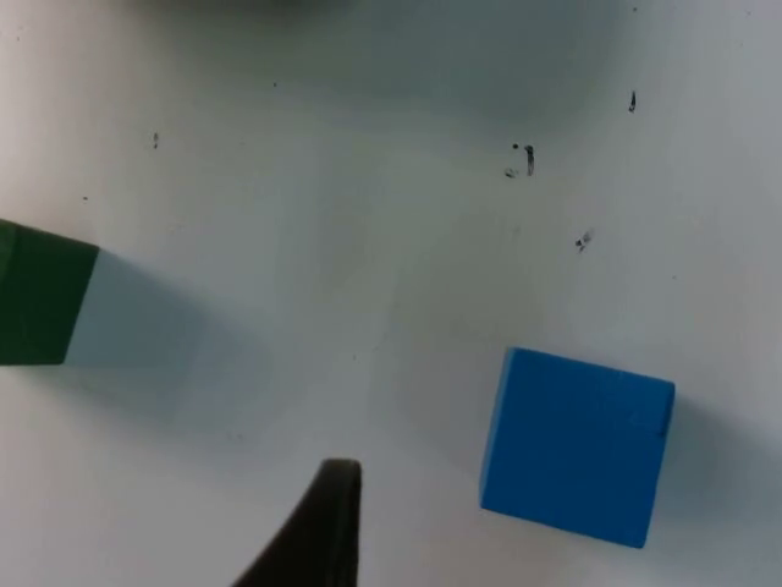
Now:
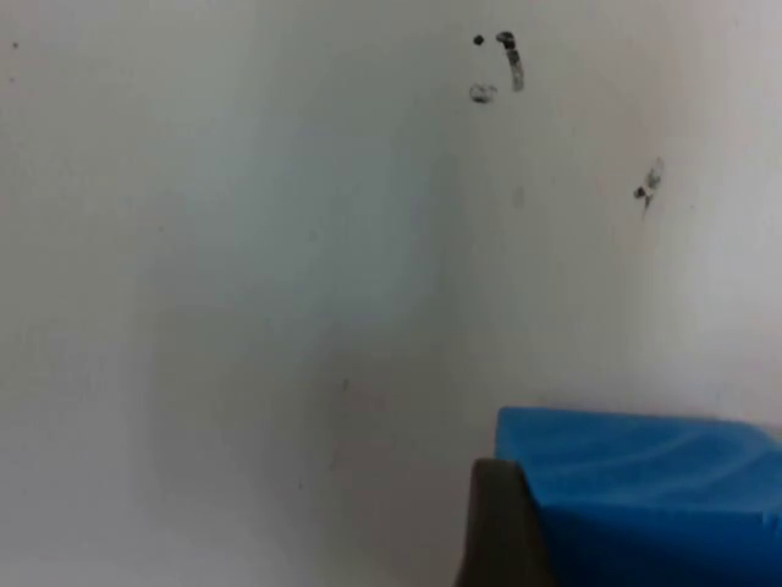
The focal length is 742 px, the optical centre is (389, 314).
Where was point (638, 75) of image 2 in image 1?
[591, 184]
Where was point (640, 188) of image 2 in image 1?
[579, 241]
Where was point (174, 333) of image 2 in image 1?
[310, 256]
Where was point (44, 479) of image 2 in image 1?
[210, 320]
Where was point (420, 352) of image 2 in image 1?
[442, 300]
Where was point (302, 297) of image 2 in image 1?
[386, 254]
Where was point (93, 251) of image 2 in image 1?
[280, 201]
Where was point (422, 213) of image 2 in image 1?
[463, 225]
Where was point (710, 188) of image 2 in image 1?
[615, 250]
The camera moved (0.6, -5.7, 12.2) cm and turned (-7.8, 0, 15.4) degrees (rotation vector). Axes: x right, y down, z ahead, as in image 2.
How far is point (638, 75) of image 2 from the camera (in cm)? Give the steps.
Same point in image 1: (591, 184)
Lens distortion: small
Corrected for the turn = (591, 184) rotated by (7.8, 0, -15.4) degrees = (542, 26)
Shift in x = 542 − 638 = -96 px
Pixels from centre = 542 − 389 = 153 px
Depth = (focal length × move right − pixels from centre × move ahead) / shift = (742 × 0.6 − 153 × 12.2) / (-96) = (445.2 − 1866.6) / (-96) = -1421.4 / (-96) = 14.8 cm
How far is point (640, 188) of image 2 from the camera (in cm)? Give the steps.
Same point in image 1: (579, 241)
Lens distortion: small
Corrected for the turn = (579, 241) rotated by (7.8, 0, -15.4) degrees = (544, 88)
Shift in y = 88 − 188 = -100 px
Pixels from centre = 88 − 314 = -226 px
Depth = (focal length × move down − pixels from centre × move ahead) / shift = (742 × (-5.7) − (-226) × 12.2) / (-100) = (-4229.4 − (-2757.2)) / (-100) = -1472.2 / (-100) = 14.7 cm
